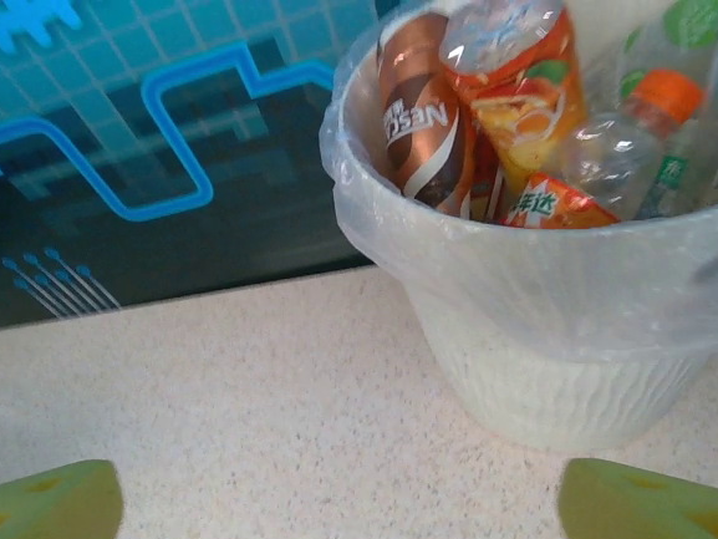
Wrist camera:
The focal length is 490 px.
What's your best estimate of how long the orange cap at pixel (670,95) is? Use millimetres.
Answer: Approximately 29 mm.
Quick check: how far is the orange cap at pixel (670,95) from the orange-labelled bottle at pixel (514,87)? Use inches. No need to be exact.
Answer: Approximately 3 in.
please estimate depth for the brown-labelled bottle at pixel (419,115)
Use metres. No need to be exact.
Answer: Approximately 0.28 m.
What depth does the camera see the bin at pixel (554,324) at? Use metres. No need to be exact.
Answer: Approximately 0.23 m.
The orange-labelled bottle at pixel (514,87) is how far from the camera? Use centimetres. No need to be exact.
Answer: Approximately 24 cm.
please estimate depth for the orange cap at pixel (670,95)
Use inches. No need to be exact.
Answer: Approximately 9 in.
